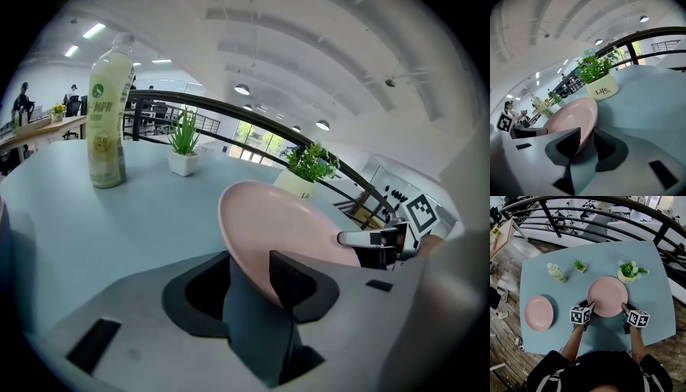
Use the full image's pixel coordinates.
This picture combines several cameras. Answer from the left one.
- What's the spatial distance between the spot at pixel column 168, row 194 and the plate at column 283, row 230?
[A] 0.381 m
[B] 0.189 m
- B
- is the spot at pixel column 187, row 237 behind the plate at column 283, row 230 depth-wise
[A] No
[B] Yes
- A
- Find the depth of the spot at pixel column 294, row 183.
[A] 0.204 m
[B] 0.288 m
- B
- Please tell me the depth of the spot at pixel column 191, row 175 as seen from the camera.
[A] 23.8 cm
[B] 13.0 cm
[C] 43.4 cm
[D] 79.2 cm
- A
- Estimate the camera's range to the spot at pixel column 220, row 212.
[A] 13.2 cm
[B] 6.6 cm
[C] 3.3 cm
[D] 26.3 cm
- A
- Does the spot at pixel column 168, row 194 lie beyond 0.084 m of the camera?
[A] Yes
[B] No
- A
